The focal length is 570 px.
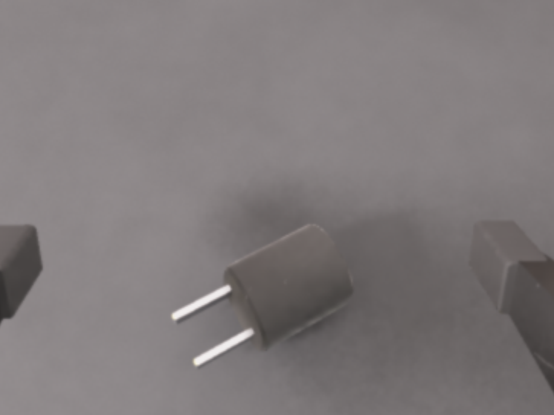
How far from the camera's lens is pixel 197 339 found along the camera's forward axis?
0.165 m

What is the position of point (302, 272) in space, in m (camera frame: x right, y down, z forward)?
(0.006, 0.016, 0.148)

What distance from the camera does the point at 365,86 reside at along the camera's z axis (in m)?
0.209

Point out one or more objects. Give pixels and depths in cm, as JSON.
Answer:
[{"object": "charger", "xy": [280, 290], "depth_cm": 14.5}]

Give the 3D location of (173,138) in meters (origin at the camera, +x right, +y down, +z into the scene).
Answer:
(-0.035, -0.024, 0.191)

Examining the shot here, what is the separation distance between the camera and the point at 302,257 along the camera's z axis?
0.149m

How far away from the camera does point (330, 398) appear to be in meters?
0.163

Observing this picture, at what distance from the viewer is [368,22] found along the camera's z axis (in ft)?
0.731

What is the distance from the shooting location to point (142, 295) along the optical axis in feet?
0.553

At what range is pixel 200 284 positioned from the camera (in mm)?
172

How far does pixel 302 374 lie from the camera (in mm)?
165
